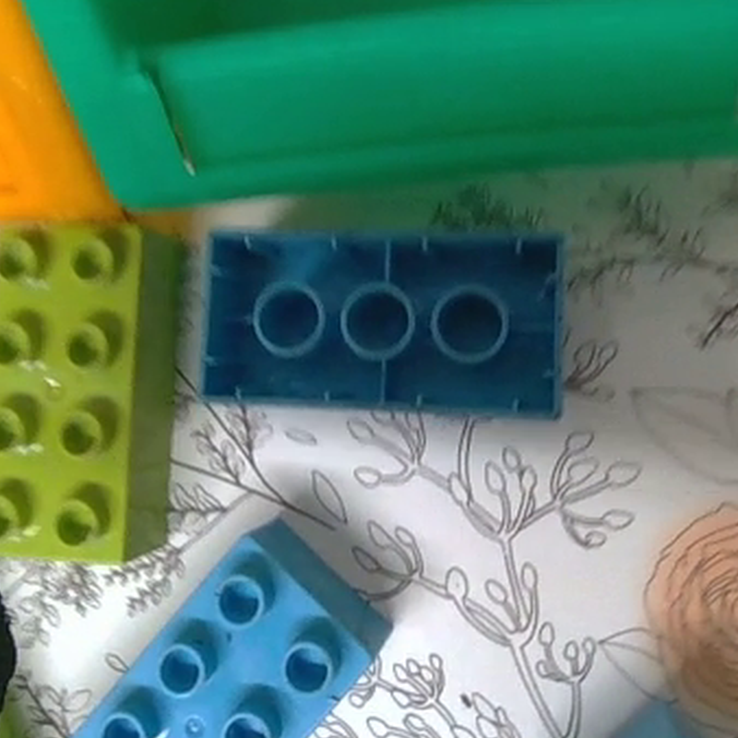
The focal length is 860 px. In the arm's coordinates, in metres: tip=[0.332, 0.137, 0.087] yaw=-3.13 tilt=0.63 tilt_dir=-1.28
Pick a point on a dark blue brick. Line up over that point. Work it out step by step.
Dark blue brick: pixel (381, 322)
Spot straight below the gripper: (461, 526)
Offset right in the picture: about -0.012 m
Offset up in the picture: about 0.037 m
Picture right, in the arm's axes = (cos(yaw), sin(yaw)) = (cos(-3.13), sin(-3.13)) = (-1.000, -0.012)
Picture up, in the arm's axes = (-sin(yaw), cos(yaw)) = (0.012, -1.000)
Move = offset right * picture right + offset up * picture up = -0.012 * (-1.000, -0.012) + 0.037 * (0.012, -1.000) = (0.012, -0.037) m
New position = tip + move = (0.332, 0.137) + (0.012, -0.037) = (0.344, 0.100) m
Length of the move = sqrt(0.012^2 + (-0.037)^2) = 0.039 m
Already lined up (within 0.02 m)? 0.039 >= 0.02, so no
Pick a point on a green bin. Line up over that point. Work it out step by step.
Green bin: pixel (442, 86)
Spot straight below the gripper: (461, 526)
Offset right in the picture: about 0.003 m
Offset up in the picture: about 0.073 m
Picture right, in the arm's axes = (cos(yaw), sin(yaw)) = (cos(-3.13), sin(-3.13)) = (-1.000, -0.012)
Picture up, in the arm's axes = (-sin(yaw), cos(yaw)) = (0.012, -1.000)
Move = offset right * picture right + offset up * picture up = 0.003 * (-1.000, -0.012) + 0.073 * (0.012, -1.000) = (-0.002, -0.073) m
New position = tip + move = (0.332, 0.137) + (-0.002, -0.073) = (0.330, 0.064) m
Length of the move = sqrt((-0.002)^2 + (-0.073)^2) = 0.073 m
Already lined up (within 0.02 m)? 0.073 >= 0.02, so no
